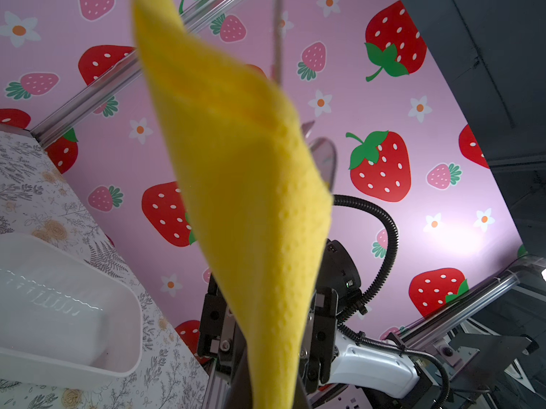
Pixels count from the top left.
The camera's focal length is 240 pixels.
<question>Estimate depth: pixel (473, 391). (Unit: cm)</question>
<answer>I'd say 51.6 centimetres.</answer>
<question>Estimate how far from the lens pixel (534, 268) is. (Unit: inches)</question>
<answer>About 25.7 inches.</answer>
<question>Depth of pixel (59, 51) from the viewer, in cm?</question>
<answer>About 48.1 centimetres.</answer>
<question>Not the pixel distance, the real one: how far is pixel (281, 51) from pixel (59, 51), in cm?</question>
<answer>Just about 47.3 centimetres.</answer>
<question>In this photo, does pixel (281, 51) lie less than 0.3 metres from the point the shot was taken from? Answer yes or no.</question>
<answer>no</answer>
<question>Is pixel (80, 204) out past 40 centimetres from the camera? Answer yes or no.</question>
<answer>yes</answer>
